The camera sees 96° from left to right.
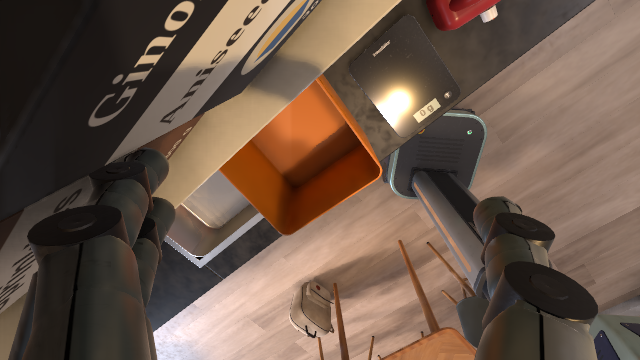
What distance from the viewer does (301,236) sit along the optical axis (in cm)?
193.8

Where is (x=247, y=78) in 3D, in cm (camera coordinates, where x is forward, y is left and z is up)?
(16.0, 4.0, 5.6)

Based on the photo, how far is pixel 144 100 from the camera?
0.200 ft

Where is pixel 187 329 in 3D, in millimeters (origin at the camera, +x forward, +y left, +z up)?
(2336, 1065, -1202)

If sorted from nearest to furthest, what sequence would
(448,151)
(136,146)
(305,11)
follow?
(136,146), (305,11), (448,151)

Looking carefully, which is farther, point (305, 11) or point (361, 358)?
point (361, 358)

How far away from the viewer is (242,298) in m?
2.183

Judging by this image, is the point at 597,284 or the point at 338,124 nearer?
the point at 338,124

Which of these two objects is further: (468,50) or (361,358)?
(361,358)

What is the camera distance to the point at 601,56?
4.759ft

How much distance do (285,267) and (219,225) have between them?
1.138 m

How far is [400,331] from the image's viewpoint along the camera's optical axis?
7.525 feet

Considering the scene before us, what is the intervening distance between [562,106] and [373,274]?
1.493 meters

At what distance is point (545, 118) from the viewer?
1.583 m

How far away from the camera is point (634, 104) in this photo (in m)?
1.542

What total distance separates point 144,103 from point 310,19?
0.137m

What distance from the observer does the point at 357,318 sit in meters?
2.244

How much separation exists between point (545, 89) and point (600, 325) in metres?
1.481

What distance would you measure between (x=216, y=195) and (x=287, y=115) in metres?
0.429

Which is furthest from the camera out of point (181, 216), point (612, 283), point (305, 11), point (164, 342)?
point (164, 342)

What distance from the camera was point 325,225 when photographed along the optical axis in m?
1.898

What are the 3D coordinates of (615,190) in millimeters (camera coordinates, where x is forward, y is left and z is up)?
(1751, -1781, -63)

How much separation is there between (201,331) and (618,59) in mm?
3180
